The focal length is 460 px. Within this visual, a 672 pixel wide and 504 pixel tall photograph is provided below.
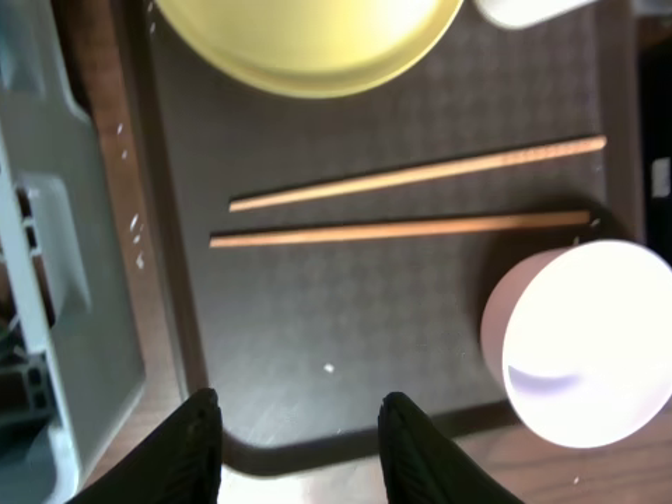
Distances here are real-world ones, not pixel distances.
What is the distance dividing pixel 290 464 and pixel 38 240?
194mm

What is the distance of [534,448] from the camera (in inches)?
12.84

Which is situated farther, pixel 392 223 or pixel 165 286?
pixel 392 223

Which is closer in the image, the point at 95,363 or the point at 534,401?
the point at 95,363

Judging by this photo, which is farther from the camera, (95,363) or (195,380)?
(195,380)

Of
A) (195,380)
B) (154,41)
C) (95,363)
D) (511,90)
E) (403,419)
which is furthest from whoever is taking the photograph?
(511,90)

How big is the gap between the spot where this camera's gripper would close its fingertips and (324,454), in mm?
212

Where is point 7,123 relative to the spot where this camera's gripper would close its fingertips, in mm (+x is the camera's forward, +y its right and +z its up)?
(56, -107, 79)

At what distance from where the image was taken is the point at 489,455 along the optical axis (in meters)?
0.319

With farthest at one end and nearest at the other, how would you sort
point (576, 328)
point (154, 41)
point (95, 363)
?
point (576, 328) → point (154, 41) → point (95, 363)

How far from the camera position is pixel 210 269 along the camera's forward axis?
0.259m

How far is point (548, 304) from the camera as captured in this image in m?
0.305

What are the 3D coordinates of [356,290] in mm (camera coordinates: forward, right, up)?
(281, 12, -24)

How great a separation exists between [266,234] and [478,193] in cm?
13.4

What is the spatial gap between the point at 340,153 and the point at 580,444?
0.217 meters

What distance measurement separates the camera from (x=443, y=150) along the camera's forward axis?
0.931ft

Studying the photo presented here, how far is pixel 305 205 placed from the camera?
0.880 ft

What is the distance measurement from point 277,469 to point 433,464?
0.791ft

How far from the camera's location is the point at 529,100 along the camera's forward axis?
0.293 metres

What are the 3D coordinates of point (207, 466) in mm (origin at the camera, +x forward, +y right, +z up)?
(83, -24, -40)

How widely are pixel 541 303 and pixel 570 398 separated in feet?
0.214

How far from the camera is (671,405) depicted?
0.348m

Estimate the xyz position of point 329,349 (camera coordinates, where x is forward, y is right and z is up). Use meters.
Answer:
(0.281, -0.004, -0.060)

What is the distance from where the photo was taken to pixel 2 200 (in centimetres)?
14.7

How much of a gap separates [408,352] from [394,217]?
3.38 inches

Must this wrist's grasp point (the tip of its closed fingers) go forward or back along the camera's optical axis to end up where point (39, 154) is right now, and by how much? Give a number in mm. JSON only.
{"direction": "forward", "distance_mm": 77}

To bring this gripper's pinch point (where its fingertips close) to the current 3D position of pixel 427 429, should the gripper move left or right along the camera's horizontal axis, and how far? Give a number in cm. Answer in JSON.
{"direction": "right", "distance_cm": 2.3}
